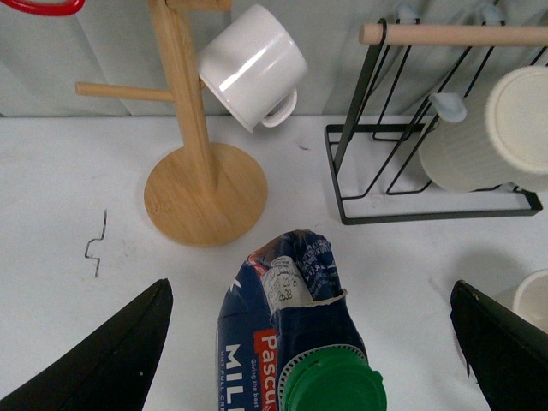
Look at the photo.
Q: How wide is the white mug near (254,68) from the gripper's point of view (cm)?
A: 6.7
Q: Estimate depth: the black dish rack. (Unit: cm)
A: 33.5
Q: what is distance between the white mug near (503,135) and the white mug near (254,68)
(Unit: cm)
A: 17.7
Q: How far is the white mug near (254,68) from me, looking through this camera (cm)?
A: 24.2
